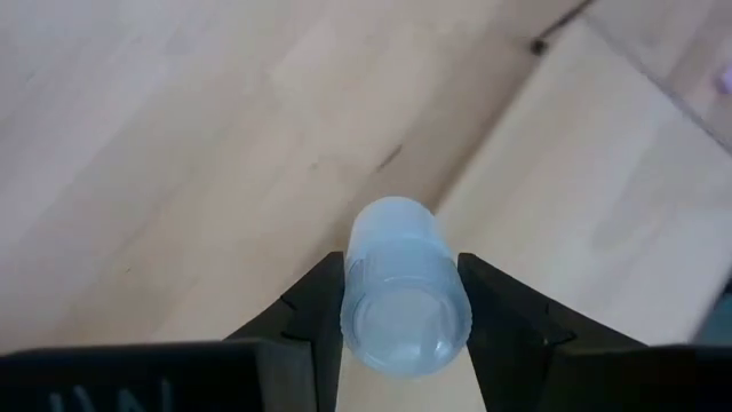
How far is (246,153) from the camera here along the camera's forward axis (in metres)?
0.24

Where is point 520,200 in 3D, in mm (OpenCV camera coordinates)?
(94, -6, 228)

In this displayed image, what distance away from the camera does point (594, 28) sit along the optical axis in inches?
9.38

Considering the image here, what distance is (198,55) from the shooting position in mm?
237

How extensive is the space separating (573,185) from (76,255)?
313 millimetres

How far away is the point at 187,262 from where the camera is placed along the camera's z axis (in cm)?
23.5

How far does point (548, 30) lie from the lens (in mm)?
282

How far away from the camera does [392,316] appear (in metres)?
0.09

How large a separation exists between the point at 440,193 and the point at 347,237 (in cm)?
7.4

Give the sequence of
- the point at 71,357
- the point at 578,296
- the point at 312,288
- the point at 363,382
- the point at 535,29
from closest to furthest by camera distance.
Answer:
the point at 71,357 < the point at 312,288 < the point at 363,382 < the point at 578,296 < the point at 535,29

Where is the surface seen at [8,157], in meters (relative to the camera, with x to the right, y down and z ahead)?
(-0.214, -0.031, 0.217)

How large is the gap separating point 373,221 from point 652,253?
22.6 centimetres

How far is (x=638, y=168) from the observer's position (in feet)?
0.80

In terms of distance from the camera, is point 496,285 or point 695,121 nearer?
point 496,285

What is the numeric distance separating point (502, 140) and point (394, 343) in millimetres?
173

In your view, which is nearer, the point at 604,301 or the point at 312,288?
the point at 312,288

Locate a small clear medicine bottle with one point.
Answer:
(398,275)

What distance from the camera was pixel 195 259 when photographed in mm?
236
